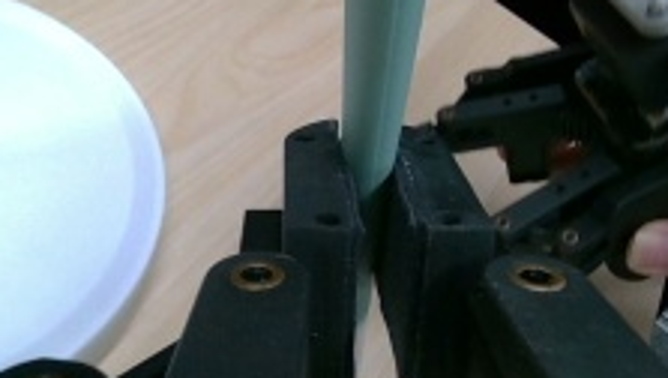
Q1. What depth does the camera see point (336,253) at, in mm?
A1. 83 millimeters

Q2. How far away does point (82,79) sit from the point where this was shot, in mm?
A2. 287 millimeters

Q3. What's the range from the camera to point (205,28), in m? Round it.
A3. 0.35 meters

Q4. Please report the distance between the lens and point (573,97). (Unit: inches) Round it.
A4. 10 inches

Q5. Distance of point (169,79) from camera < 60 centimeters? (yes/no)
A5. yes

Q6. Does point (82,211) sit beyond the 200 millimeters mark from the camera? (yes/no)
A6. yes

